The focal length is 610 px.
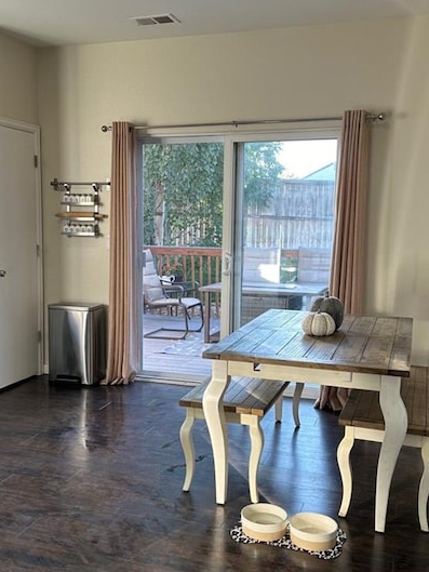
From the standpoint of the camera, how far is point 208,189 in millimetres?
4959

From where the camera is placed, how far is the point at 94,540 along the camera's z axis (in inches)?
102

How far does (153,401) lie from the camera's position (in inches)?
181

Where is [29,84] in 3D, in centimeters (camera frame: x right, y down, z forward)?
(-153, -166, 503)

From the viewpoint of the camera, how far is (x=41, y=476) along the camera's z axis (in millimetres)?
3216

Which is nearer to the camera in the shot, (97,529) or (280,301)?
(97,529)

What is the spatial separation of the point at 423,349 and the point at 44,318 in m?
3.13

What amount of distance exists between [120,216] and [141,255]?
0.39 metres

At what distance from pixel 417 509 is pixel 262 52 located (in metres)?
3.32

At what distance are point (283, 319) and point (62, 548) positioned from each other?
5.93ft

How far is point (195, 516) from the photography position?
2816 mm

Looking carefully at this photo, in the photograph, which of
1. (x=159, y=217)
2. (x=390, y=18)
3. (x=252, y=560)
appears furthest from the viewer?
(x=159, y=217)

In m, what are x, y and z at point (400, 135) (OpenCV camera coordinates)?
(1.29, -1.05, 4.35)

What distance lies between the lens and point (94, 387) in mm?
5000

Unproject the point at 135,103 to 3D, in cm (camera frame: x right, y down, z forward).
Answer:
(-64, -148, 496)

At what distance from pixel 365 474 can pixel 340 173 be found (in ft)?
6.87

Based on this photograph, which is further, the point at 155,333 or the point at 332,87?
the point at 155,333

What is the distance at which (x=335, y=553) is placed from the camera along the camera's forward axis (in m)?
2.54

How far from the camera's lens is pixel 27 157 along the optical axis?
503 cm

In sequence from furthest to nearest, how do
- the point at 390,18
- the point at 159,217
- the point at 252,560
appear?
the point at 159,217 > the point at 390,18 > the point at 252,560

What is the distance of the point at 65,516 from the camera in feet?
9.18

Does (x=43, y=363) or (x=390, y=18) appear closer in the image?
(x=390, y=18)

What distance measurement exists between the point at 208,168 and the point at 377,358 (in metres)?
2.70
